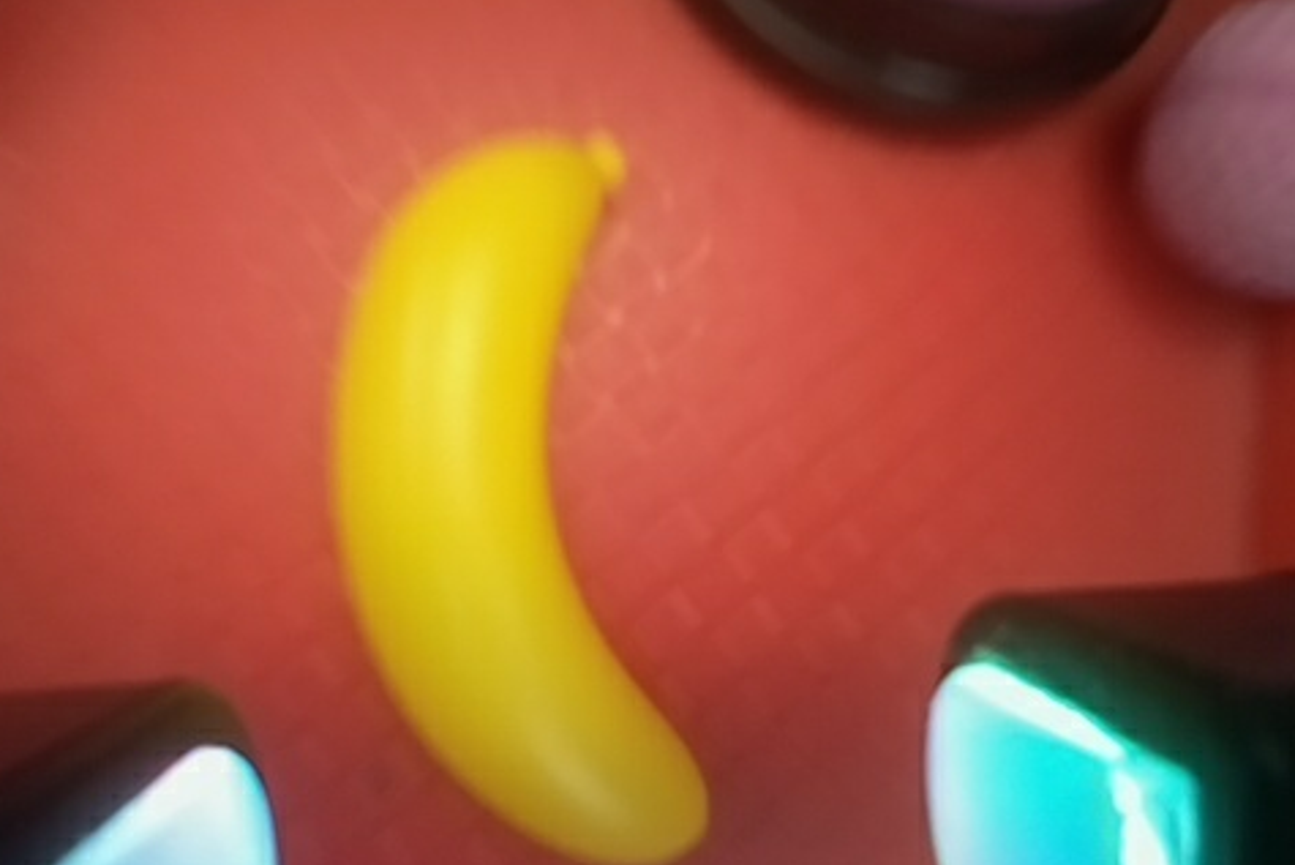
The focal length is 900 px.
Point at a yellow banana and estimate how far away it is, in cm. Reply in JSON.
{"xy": [503, 672], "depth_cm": 9.7}
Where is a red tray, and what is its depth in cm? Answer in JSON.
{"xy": [884, 375], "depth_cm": 12.9}
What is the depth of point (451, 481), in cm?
9.8
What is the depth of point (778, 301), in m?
0.128
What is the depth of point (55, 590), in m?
0.113
